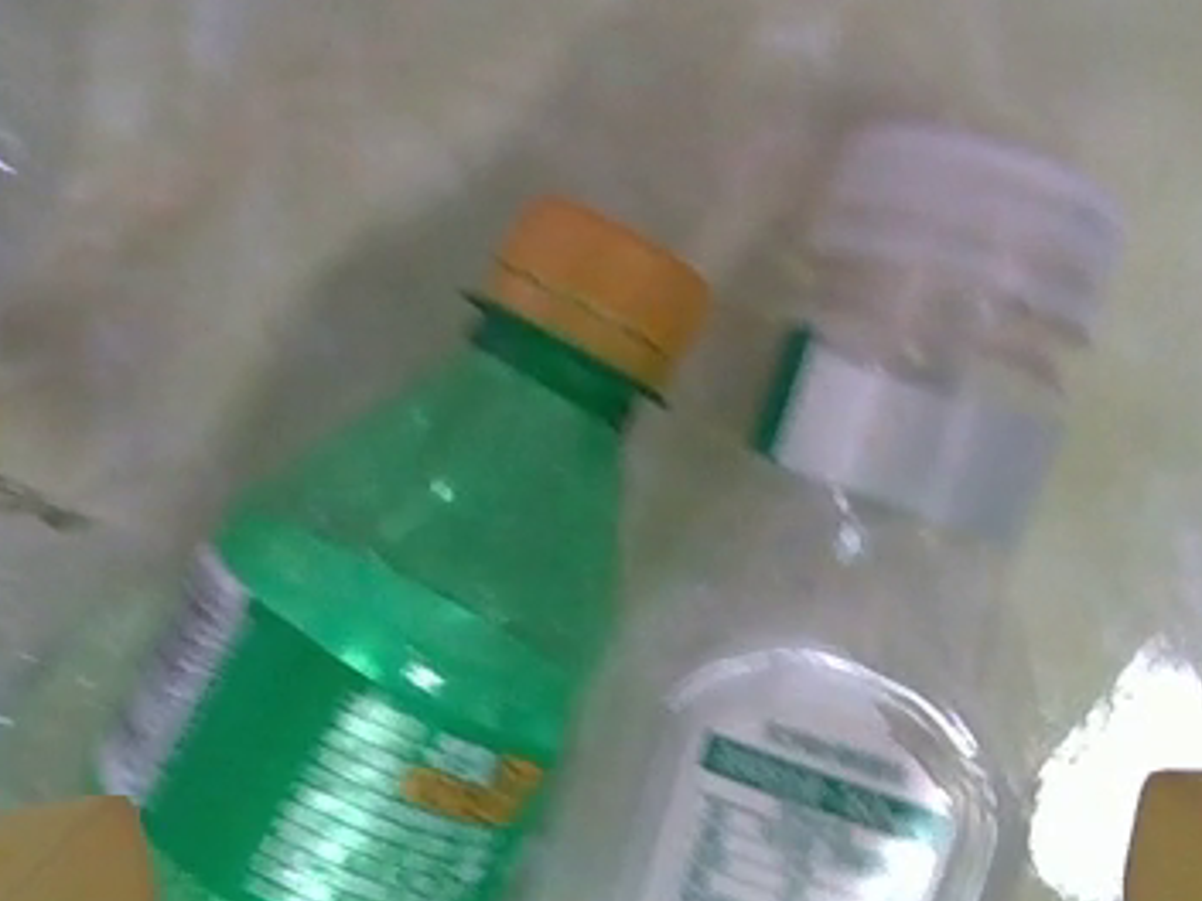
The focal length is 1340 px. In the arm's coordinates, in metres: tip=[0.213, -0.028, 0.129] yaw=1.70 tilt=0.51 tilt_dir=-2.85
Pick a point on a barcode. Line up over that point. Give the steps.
Barcode: pixel (213, 612)
Spot straight below the gripper: (686, 669)
Offset right in the image ≈ -0.058 m
Offset up in the image ≈ 0.007 m
Image right, in the arm's axes = (cos(yaw), sin(yaw)) = (cos(1.70), sin(1.70)) = (-0.129, 0.992)
Image up, in the arm's axes = (-sin(yaw), cos(yaw)) = (-0.992, -0.129)
Move = offset right * image right + offset up * image up = -0.058 * (-0.129, 0.992) + 0.007 * (-0.992, -0.129) = (0.001, -0.058) m
Goal = tip + move = (0.213, -0.028) + (0.001, -0.058) = (0.214, -0.086) m
Length of the move = sqrt(0.001^2 + (-0.058)^2) = 0.058 m
Lined up before moving (within 0.02 m)? 0.058 >= 0.02, so no
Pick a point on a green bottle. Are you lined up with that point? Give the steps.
Green bottle: pixel (336, 742)
Spot straight below the gripper: (686, 669)
Offset right in the image ≈ -0.040 m
Offset up in the image ≈ -0.007 m
Image right, in the arm's axes = (cos(yaw), sin(yaw)) = (cos(1.70), sin(1.70)) = (-0.129, 0.992)
Image up, in the arm's axes = (-sin(yaw), cos(yaw)) = (-0.992, -0.129)
Move = offset right * image right + offset up * image up = -0.040 * (-0.129, 0.992) + (-0.007) * (-0.992, -0.129) = (0.012, -0.039) m
Goal = tip + move = (0.213, -0.028) + (0.012, -0.039) = (0.225, -0.067) m
Length of the move = sqrt(0.012^2 + (-0.039)^2) = 0.041 m
Lined up (within 0.02 m)? 0.041 >= 0.02, so no
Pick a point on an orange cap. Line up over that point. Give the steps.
Orange cap: pixel (578, 271)
Spot straight below the gripper: (686, 669)
Offset right in the image ≈ -0.014 m
Offset up in the image ≈ 0.050 m
Image right, in the arm's axes = (cos(yaw), sin(yaw)) = (cos(1.70), sin(1.70)) = (-0.129, 0.992)
Image up, in the arm's axes = (-sin(yaw), cos(yaw)) = (-0.992, -0.129)
Move = offset right * image right + offset up * image up = -0.014 * (-0.129, 0.992) + 0.050 * (-0.992, -0.129) = (-0.048, -0.020) m
Goal = tip + move = (0.213, -0.028) + (-0.048, -0.020) = (0.165, -0.048) m
Length of the move = sqrt((-0.048)^2 + (-0.020)^2) = 0.052 m
Lined up before moving (within 0.02 m)? 0.052 >= 0.02, so no
